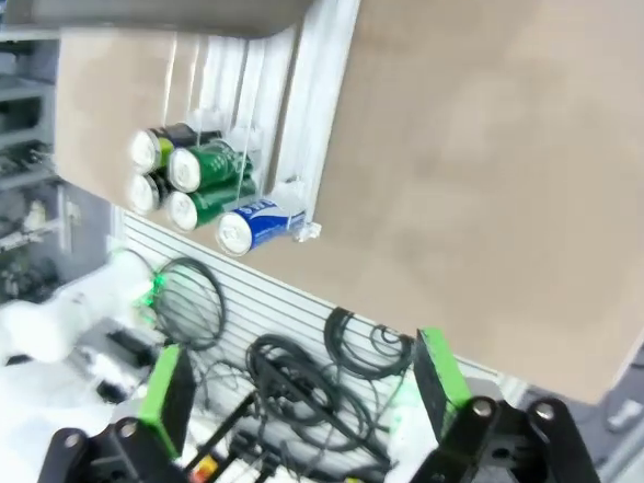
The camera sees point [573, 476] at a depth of 7 cm.
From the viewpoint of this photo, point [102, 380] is 112 cm away.
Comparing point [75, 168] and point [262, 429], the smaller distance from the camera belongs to point [75, 168].
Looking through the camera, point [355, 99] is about 47 cm away.
